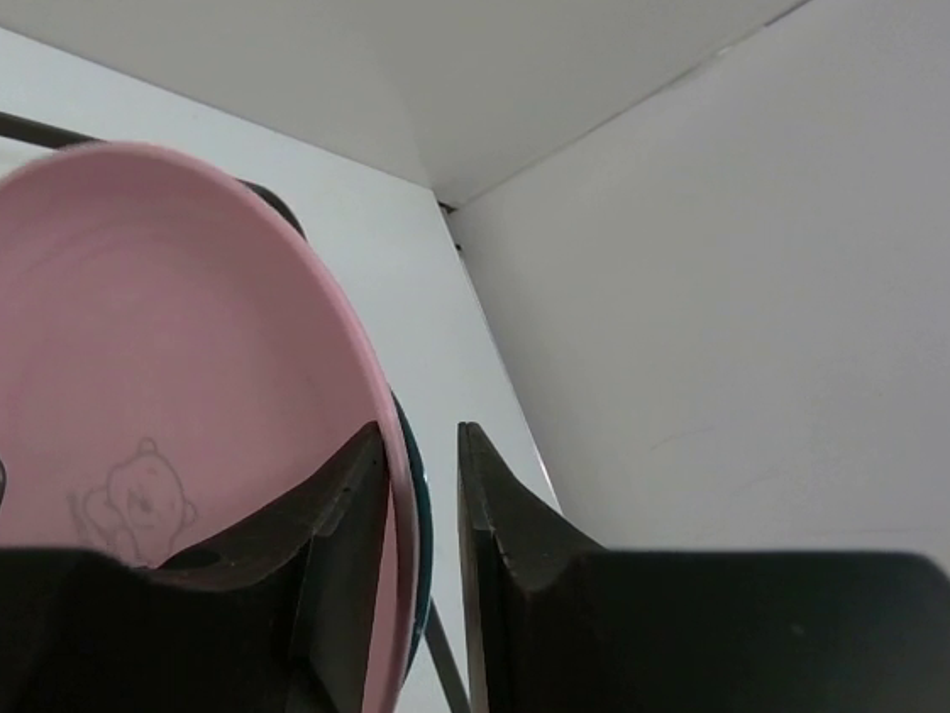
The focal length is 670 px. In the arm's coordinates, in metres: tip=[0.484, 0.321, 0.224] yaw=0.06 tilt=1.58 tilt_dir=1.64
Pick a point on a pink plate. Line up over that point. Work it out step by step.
Pink plate: at (117, 326)
Going straight down, the gripper lands at: (24, 629)
Gap right in the picture ≈ -0.048 m, ignoring height (the point only appears right of the landing spot because of the viewpoint)
Gap up in the picture ≈ 0.046 m
Picture right, in the arm's axes = (cos(yaw), sin(yaw)) = (cos(0.06), sin(0.06)) = (0.998, 0.060)
Picture up, in the arm's axes = (-sin(yaw), cos(yaw)) = (-0.060, 0.998)
Move = gap right * picture right + gap up * picture up = -0.048 * (0.998, 0.060) + 0.046 * (-0.060, 0.998) = (-0.051, 0.043) m
New position = tip + move = (0.484, 0.321) + (-0.051, 0.043) = (0.433, 0.364) m
Length of the move = sqrt((-0.051)^2 + 0.043^2) = 0.067 m
Lined up before moving (within 0.02 m)? 0.067 >= 0.02, so no
